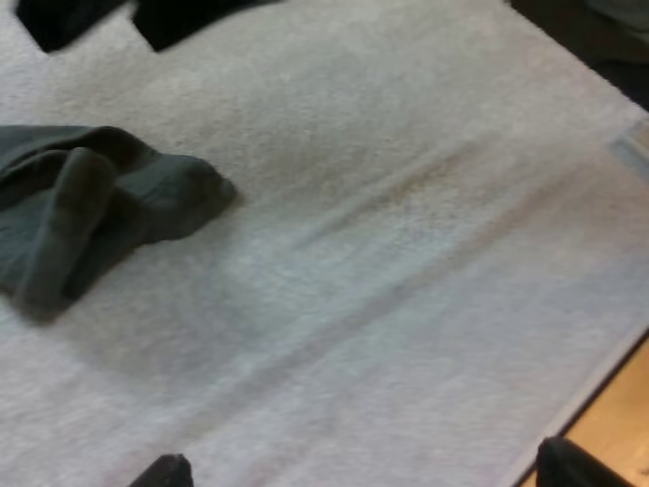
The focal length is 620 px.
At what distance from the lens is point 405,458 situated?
0.345 meters

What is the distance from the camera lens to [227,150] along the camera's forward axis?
0.418 meters

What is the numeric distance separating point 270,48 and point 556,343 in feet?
0.985

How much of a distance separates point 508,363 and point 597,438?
6.5cm

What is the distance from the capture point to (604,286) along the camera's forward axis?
16.47 inches

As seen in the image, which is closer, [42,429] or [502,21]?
[42,429]

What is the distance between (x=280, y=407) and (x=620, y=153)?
32.2 centimetres

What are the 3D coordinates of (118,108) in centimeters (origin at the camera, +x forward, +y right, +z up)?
(41.9, -14.8, 9.9)

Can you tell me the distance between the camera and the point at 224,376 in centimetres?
34.2

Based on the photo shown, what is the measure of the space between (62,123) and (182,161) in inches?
3.37

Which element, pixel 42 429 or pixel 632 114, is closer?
pixel 42 429

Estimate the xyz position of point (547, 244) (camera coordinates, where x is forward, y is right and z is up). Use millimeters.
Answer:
(425, 143, 7)

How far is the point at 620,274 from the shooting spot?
1.394 ft

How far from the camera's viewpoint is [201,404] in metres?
0.331

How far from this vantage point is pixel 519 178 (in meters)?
0.445

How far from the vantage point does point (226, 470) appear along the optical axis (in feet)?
1.048

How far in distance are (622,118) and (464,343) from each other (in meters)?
0.243

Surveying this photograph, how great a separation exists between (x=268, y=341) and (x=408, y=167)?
0.533 ft

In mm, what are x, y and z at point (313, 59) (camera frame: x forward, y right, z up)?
(479, -19, 151)

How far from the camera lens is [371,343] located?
1.217ft

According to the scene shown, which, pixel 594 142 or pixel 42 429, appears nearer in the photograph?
pixel 42 429
